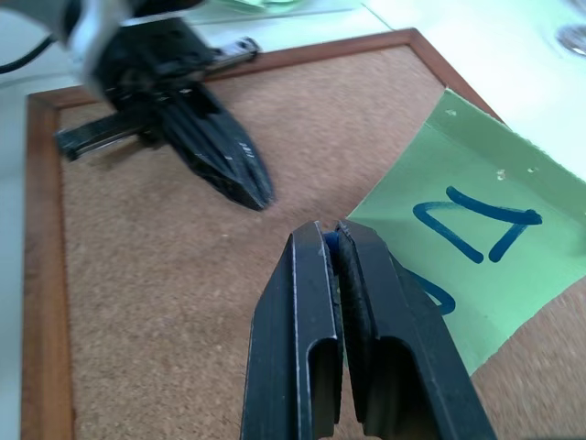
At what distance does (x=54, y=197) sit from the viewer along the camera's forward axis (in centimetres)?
19.1

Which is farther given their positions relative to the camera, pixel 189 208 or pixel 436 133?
pixel 189 208

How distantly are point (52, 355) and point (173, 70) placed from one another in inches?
5.37

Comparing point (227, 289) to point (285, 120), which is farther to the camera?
point (285, 120)

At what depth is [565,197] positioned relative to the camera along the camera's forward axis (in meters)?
0.09

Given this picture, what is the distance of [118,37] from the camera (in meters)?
0.17

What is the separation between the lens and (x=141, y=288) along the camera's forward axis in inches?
6.68

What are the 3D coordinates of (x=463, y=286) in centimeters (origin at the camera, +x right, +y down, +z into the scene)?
(4.9, 1.9, 10.0)

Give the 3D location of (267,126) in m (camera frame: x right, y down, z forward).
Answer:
(-0.013, -0.060, 0.236)

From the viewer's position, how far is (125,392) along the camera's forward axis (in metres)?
0.14

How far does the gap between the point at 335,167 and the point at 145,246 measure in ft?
0.38

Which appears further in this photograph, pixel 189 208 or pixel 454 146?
pixel 189 208

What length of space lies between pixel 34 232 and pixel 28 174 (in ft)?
0.13

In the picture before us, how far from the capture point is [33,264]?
0.555ft

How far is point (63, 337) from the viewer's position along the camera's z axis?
0.15 m

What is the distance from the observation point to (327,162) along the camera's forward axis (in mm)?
222

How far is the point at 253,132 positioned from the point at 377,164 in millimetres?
81
